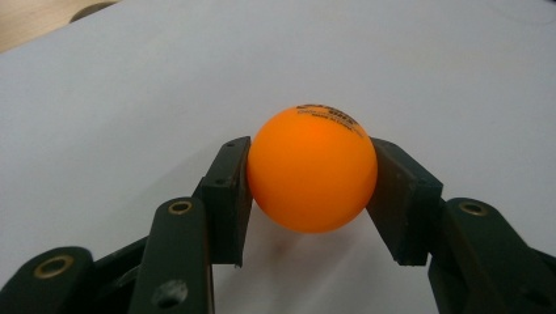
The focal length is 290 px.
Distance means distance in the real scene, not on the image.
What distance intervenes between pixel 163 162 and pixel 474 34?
217 mm

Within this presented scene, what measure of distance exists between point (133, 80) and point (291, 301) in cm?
13.7

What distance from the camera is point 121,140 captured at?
5.34 inches

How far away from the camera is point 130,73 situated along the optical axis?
6.16 inches

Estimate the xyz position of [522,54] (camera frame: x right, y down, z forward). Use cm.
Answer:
(16.2, -6.9, 18.8)

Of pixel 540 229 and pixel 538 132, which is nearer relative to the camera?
pixel 540 229

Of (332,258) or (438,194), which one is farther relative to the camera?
(332,258)

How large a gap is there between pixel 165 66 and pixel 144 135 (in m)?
0.047

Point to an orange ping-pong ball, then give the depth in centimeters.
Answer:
[312,172], 7.9 centimeters

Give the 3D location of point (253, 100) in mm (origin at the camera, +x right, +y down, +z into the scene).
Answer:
(-13, -31, 153)

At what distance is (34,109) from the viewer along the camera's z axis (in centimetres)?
14.1

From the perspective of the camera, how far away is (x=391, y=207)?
0.273ft

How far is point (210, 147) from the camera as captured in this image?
138 millimetres

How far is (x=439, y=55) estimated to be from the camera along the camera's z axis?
0.181m

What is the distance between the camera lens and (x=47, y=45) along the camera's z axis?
163mm

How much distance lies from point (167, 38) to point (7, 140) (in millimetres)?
96

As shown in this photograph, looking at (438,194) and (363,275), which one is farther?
(363,275)

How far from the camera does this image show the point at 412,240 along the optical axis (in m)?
0.077
